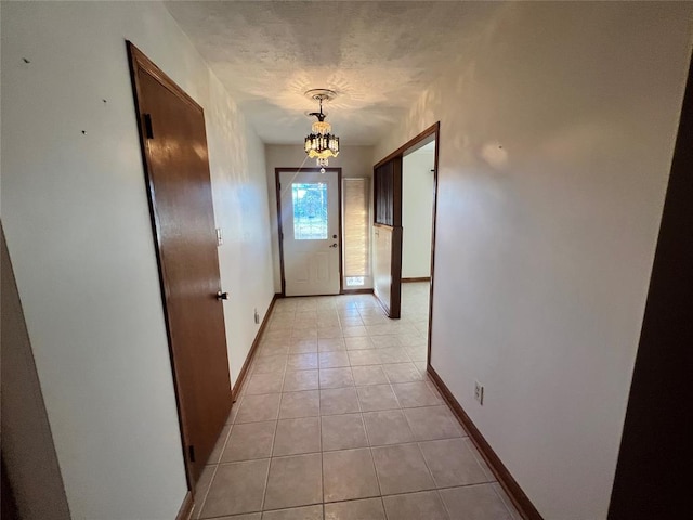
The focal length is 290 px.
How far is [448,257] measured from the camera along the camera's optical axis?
2021 mm

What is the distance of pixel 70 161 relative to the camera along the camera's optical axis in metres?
0.76

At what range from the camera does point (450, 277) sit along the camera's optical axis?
200 cm

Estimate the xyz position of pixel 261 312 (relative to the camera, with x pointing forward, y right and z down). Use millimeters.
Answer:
(3381, -998, 617)

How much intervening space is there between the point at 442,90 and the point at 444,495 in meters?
2.43

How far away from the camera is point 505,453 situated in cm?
147

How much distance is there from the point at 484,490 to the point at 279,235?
3763 millimetres

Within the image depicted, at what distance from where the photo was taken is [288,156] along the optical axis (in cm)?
423

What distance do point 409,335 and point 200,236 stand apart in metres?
2.42

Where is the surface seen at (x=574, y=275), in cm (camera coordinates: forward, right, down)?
(103, 82, 6)

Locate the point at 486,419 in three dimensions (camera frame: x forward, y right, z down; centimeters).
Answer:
(162, 79, 90)

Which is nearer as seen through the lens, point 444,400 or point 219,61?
point 219,61

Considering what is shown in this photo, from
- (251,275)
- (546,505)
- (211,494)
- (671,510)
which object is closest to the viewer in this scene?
(671,510)

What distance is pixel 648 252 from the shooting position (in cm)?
79

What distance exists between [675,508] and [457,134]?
1.80 m

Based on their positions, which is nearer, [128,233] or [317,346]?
[128,233]

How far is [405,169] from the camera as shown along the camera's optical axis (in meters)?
5.12

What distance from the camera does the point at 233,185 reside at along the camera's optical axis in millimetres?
2373

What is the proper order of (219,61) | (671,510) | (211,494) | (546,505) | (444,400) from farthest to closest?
(444,400), (219,61), (211,494), (546,505), (671,510)

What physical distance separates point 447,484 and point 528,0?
2.26m

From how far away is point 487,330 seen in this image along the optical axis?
1579 mm

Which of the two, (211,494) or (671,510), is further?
(211,494)

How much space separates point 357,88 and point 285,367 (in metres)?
2.40
